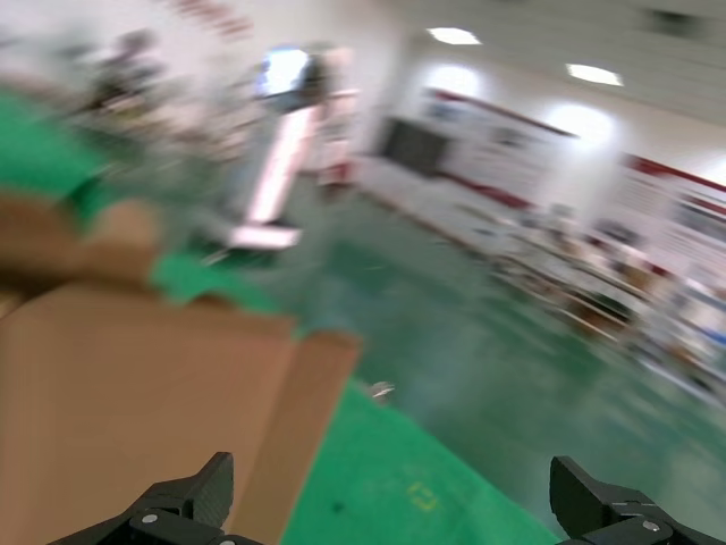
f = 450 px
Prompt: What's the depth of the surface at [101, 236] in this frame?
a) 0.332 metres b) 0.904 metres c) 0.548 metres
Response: a

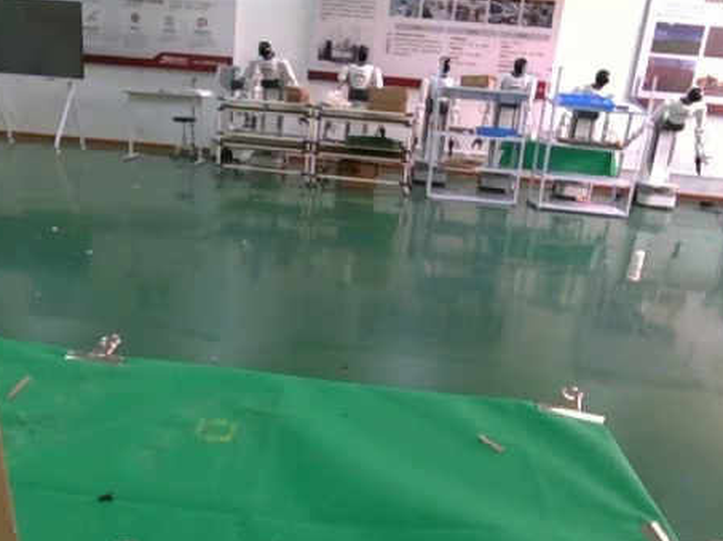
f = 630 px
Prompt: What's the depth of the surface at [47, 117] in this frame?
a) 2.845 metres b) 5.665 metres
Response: b

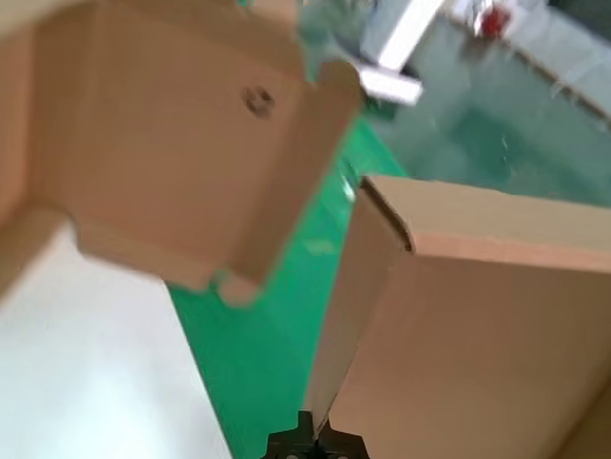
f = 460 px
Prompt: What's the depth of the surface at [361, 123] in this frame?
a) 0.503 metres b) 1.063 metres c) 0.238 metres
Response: b

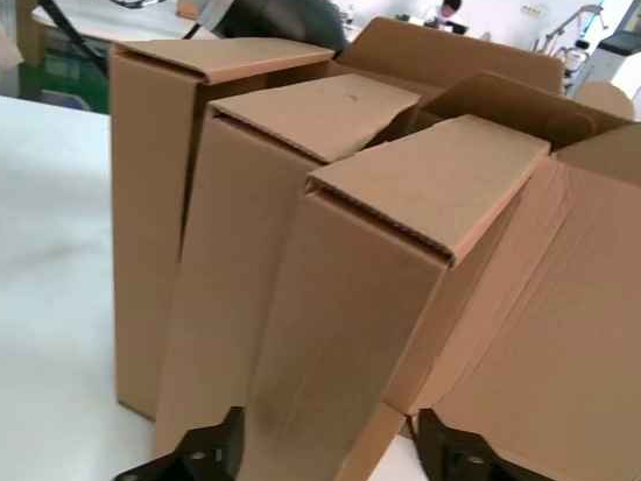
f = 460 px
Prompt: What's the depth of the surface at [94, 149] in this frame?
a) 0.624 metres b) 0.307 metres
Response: a

